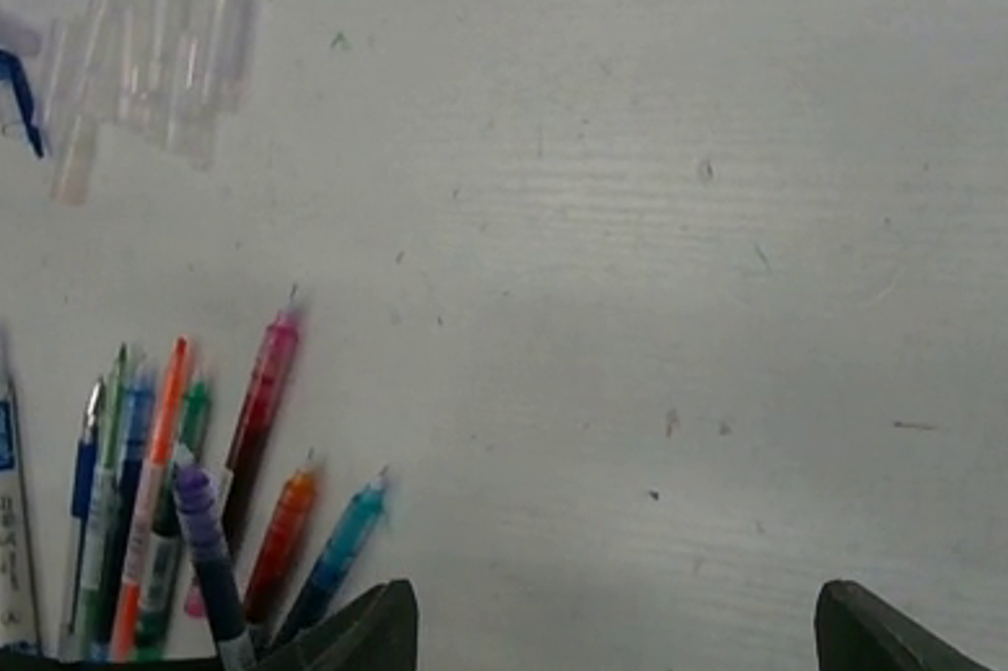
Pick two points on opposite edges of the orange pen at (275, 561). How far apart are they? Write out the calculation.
Physical size ~ 5.9 cm
Endpoints: (255, 622), (310, 460)
Size in the image = sqrt((310 - 255)**2 + (622 - 460)**2) = 171 px
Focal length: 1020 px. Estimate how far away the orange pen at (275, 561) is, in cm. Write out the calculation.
Distance = focal length * physical size / size in the image = 1020 * 5.9 / 171 = 35.2 cm
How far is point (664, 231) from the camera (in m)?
0.265
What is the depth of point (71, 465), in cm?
39.0
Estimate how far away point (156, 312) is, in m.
0.359
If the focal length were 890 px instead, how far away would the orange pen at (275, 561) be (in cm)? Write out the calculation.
Distance = focal length * physical size / size in the image = 890 * 5.9 / 171 = 30.7 cm
